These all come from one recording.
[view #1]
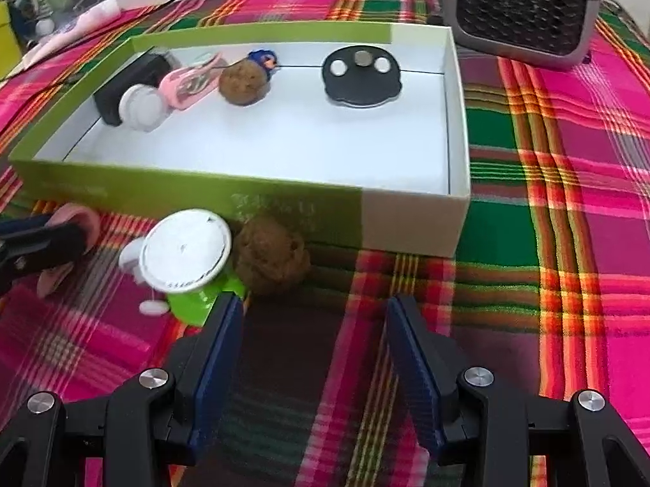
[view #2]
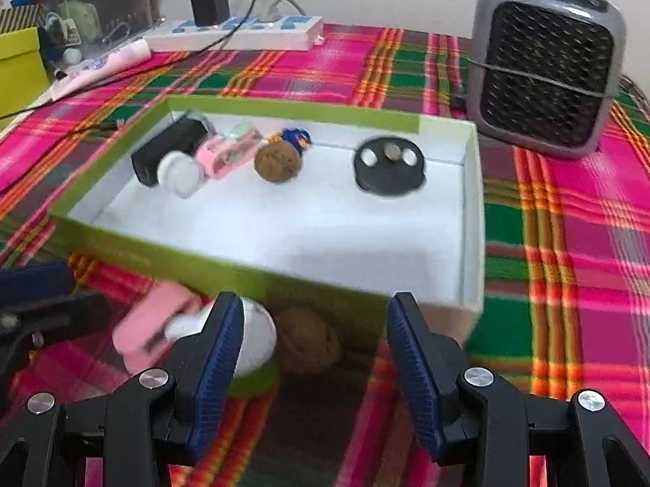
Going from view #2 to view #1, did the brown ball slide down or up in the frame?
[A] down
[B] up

[B] up

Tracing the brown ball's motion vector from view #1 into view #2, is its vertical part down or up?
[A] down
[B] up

[A] down

